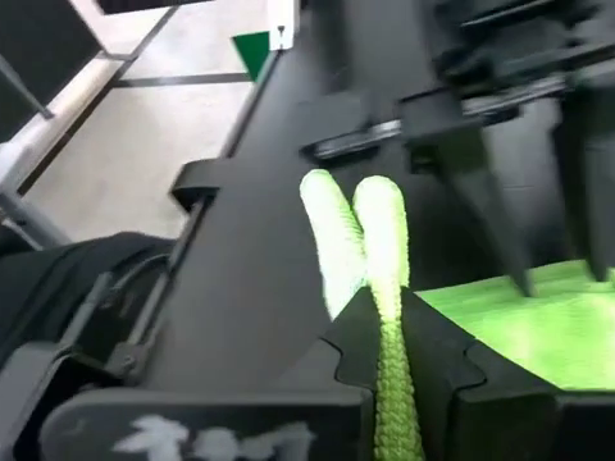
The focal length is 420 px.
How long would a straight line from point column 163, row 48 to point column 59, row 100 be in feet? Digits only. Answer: 1.9
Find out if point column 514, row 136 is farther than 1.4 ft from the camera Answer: no
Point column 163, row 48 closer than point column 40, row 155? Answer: no
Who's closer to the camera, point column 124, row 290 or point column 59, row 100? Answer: point column 124, row 290
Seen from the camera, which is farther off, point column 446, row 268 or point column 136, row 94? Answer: point column 136, row 94
